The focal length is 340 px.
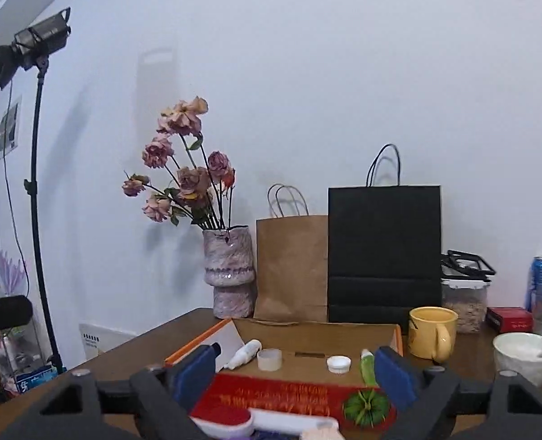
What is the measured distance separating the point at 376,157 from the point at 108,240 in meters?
1.011

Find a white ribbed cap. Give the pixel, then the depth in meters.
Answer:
(338, 364), 0.522 meters

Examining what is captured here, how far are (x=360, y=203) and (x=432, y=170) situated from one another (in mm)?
212

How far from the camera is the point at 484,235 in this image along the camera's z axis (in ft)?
2.265

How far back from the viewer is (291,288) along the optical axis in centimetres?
82.1

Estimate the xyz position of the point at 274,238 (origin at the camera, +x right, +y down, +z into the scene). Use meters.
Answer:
(0.008, 0.048, 0.867)

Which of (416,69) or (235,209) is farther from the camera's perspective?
(235,209)

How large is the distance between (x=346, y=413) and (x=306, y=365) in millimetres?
206

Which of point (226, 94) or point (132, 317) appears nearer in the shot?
point (226, 94)

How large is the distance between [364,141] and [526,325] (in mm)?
590

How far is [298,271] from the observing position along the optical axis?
816 mm

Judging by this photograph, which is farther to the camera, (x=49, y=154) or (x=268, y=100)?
(x=49, y=154)

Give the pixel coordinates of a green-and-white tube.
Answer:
(367, 364)

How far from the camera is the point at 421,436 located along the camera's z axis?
0.172 ft

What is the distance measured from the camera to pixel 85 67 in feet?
4.174

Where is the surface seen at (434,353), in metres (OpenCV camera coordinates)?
(0.291, 0.231, 0.509)

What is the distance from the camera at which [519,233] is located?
0.650m

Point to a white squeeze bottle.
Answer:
(243, 354)

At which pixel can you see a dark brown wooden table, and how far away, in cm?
[150, 343], 69.9 cm

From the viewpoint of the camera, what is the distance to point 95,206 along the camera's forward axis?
4.059ft

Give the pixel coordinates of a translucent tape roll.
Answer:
(270,359)

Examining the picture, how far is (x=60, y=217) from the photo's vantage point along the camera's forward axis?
4.449ft
